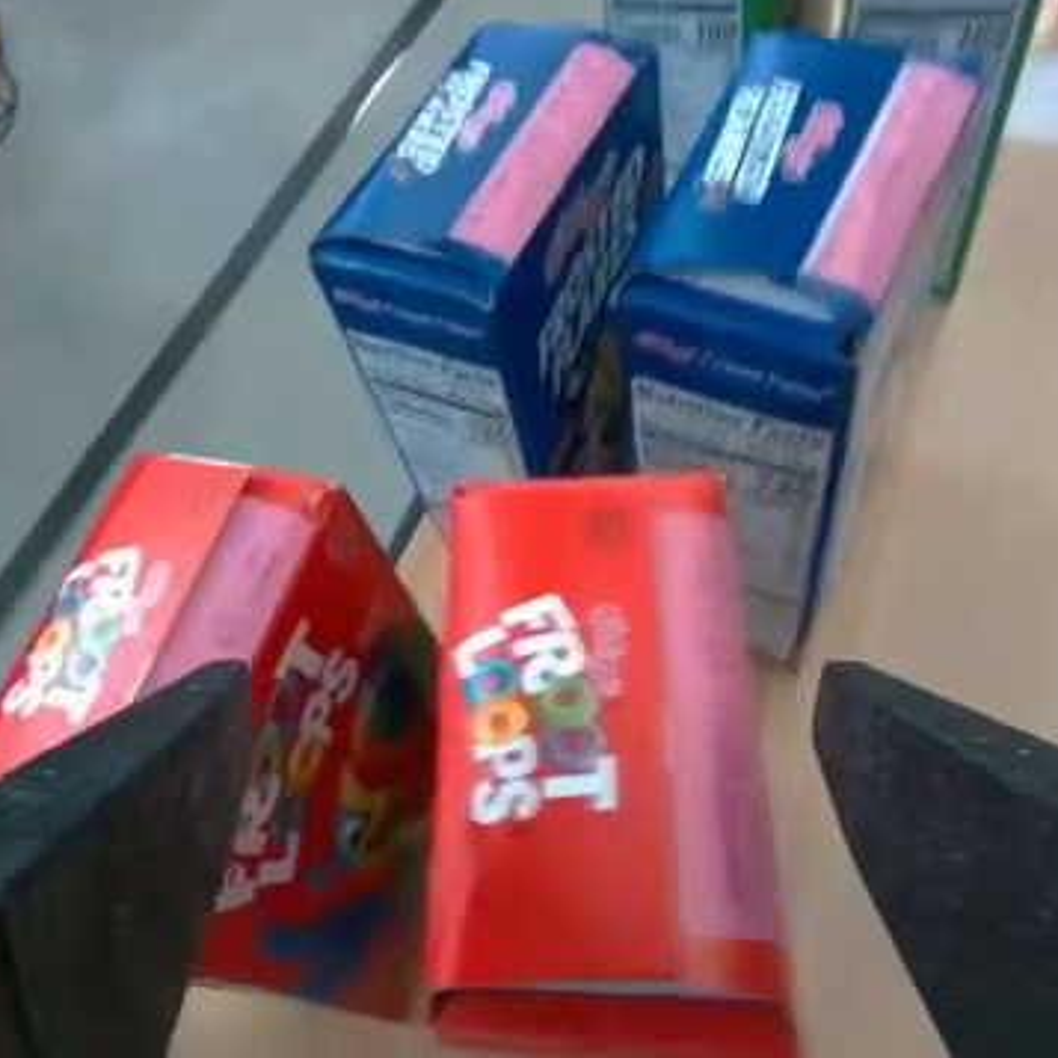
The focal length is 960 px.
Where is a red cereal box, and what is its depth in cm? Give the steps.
Position in the image: (603, 869)
Edges: (440, 764), (760, 764)
Apparent size = 760 − 440 = 320 px
Physical size ≈ 3.5 cm
Distance = focal length × physical size ÷ apparent size = 960 × 3.5 ÷ 320 = 10.5 cm
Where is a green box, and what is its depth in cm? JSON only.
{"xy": [991, 37], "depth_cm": 21.6}
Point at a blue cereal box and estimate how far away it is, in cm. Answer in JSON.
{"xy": [472, 253], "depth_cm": 16.5}
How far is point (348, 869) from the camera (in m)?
0.178
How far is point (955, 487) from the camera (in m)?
0.256
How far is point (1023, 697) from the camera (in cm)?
22.5
